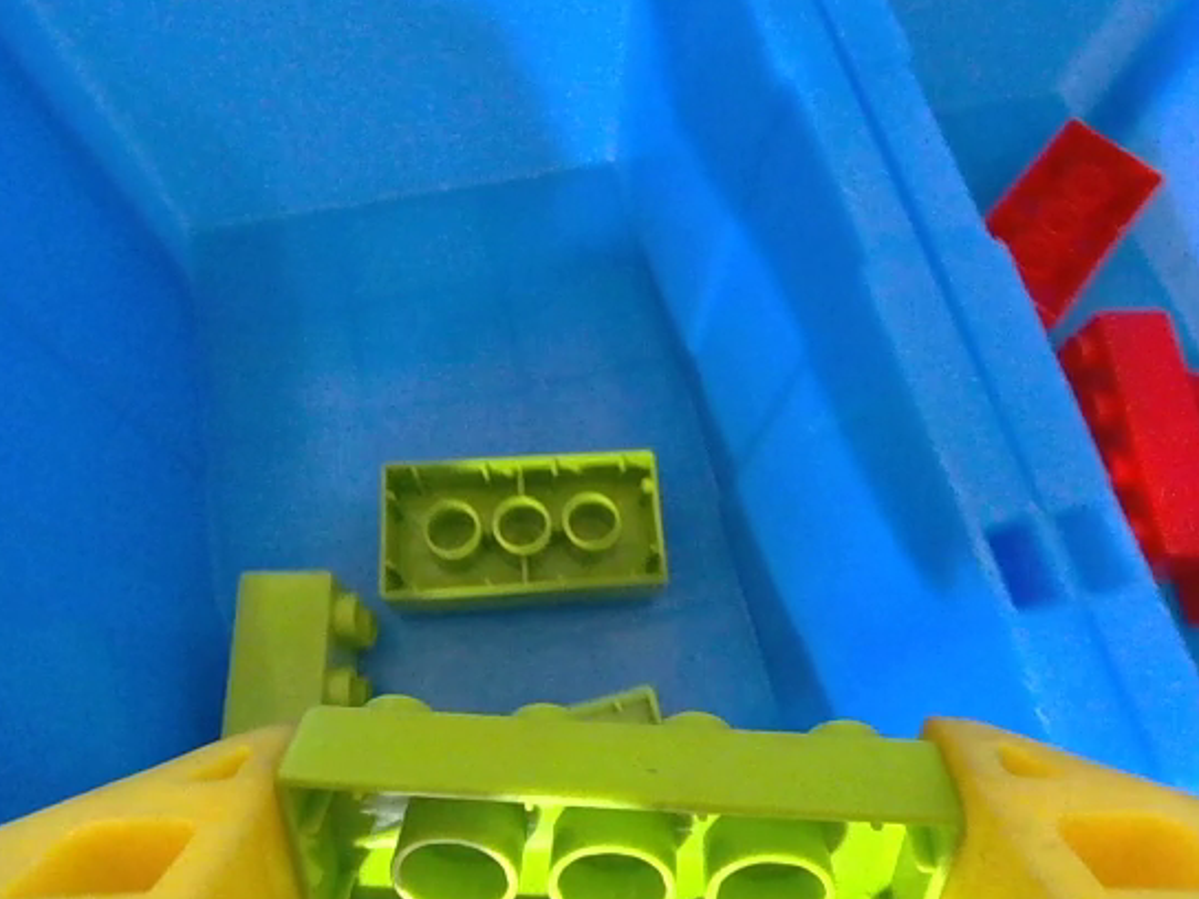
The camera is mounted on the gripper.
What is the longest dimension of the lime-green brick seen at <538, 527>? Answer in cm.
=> 6.5 cm
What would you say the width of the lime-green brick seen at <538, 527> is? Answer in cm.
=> 3.3 cm
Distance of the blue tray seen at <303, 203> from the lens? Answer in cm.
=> 24.7 cm
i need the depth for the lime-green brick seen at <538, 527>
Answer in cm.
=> 21.0 cm
